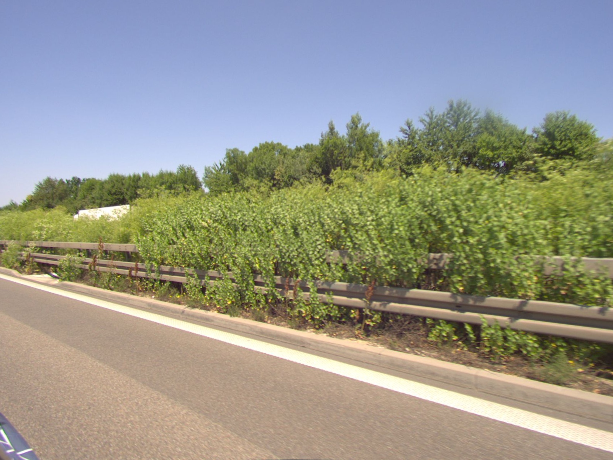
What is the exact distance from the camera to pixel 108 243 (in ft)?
35.1

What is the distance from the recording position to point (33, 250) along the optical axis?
49.8ft

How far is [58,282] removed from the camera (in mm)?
12728

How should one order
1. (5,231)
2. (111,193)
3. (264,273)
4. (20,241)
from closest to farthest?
(264,273), (20,241), (5,231), (111,193)

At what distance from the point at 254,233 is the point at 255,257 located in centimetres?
46

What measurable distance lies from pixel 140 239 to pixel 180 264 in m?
2.63

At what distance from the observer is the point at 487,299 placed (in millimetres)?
4868

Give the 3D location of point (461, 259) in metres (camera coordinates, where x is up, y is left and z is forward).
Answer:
(-0.33, -1.74, 4.34)

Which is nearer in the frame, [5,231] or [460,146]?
[5,231]

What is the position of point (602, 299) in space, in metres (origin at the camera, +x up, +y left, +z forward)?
(-0.60, -2.64, 3.48)

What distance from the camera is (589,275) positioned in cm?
353

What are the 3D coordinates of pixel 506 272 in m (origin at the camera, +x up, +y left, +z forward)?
(-0.42, -2.02, 3.92)

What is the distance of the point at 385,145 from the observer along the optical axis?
6.29 metres

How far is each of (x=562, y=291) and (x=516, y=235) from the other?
67cm

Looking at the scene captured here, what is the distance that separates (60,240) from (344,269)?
40.2 ft

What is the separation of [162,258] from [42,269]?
9884 millimetres

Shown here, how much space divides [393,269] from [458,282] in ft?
2.52

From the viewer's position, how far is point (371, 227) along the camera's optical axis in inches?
203

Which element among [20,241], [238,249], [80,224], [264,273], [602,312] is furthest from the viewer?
[20,241]

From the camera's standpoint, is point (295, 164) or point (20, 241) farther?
point (295, 164)

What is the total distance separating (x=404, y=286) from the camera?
472 cm

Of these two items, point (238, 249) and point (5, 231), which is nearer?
point (238, 249)

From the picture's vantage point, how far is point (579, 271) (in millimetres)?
3642
